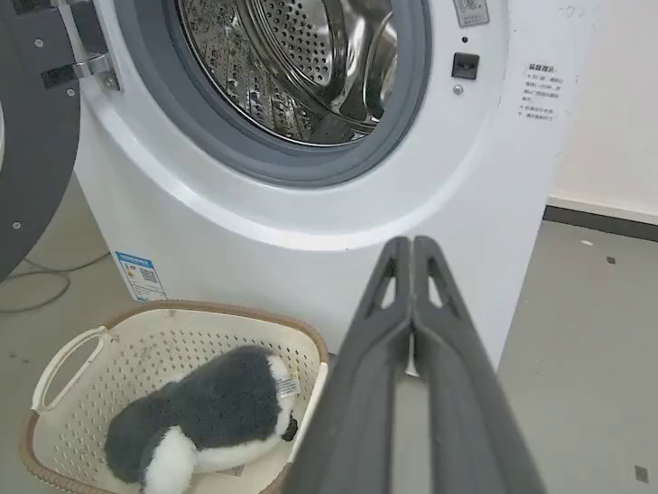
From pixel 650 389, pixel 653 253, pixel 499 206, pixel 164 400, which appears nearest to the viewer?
pixel 499 206

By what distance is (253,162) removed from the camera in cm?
54.4

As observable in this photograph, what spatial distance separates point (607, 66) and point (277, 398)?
785mm

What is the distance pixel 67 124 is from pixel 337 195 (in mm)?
304

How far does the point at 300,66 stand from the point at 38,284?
0.650 m

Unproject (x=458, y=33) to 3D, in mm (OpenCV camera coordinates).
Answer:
(109, -183, 357)

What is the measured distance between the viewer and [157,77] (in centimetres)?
52.3

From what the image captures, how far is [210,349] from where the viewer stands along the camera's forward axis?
667mm

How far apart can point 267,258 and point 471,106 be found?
338 mm

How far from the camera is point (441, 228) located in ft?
1.523

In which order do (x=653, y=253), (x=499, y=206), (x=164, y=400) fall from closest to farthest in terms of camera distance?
(x=499, y=206)
(x=164, y=400)
(x=653, y=253)

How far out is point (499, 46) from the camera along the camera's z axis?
0.343m

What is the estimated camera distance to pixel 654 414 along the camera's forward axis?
597 millimetres

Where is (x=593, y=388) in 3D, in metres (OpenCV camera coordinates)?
(0.411, 0.224, 0.643)

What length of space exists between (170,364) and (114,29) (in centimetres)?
44.7

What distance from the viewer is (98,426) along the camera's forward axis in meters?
0.595

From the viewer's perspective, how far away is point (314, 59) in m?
0.820

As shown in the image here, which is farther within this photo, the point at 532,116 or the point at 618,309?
the point at 618,309

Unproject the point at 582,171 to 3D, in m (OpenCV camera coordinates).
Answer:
(0.535, -0.161, 0.860)

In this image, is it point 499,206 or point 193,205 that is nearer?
point 499,206

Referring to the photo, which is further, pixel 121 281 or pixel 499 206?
pixel 121 281

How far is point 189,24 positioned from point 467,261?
43.6 cm

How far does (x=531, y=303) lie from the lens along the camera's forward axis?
0.786 m
